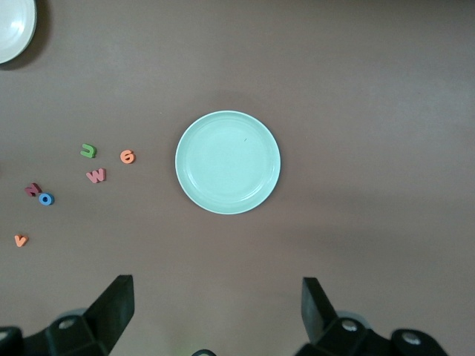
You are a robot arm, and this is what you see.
Input: For my lab report, what is the width of the green plate @ (228,157)?
[A] 0.10 meters [B] 0.20 meters
Output: B
Input: Find the distance between the green plate @ (228,157) and the camera.
[A] 0.56 meters [B] 0.26 meters
Output: A
